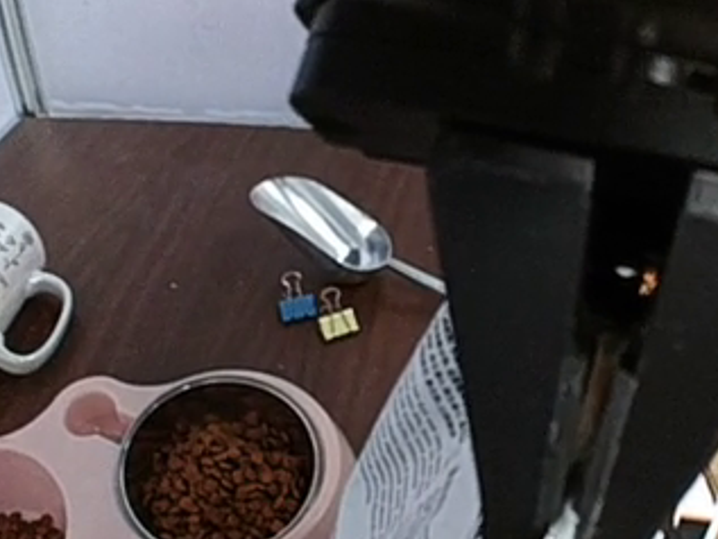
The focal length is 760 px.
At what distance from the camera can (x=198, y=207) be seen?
682mm

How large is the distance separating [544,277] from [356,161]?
0.646 meters

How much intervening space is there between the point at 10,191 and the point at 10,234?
21.3 cm

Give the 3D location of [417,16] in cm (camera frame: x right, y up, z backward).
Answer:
(0.7, 3.2, -9.3)

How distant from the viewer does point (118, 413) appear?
1.448 feet

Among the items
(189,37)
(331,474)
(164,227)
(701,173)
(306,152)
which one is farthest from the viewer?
(189,37)

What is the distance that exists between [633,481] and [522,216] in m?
0.036

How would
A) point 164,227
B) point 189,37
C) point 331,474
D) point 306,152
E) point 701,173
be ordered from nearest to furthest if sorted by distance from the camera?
point 701,173
point 331,474
point 164,227
point 306,152
point 189,37

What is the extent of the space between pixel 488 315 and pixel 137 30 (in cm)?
81.5

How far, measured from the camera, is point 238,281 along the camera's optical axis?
1.963ft

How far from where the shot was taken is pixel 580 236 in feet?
0.275

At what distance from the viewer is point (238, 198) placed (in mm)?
688

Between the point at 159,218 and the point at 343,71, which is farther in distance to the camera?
the point at 159,218

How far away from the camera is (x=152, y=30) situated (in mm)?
805

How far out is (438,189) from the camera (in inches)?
3.50

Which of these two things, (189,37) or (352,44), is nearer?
(352,44)

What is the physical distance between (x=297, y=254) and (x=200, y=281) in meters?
0.081

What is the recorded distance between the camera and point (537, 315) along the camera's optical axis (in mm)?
87

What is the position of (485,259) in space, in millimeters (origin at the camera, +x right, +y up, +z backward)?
(15, 1, -88)

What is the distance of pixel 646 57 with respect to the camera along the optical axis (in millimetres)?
83

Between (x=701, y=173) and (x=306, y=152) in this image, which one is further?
(x=306, y=152)

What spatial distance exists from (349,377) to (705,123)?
0.450 meters

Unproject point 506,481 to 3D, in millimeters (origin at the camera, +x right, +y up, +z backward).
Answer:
(18, -27, -92)
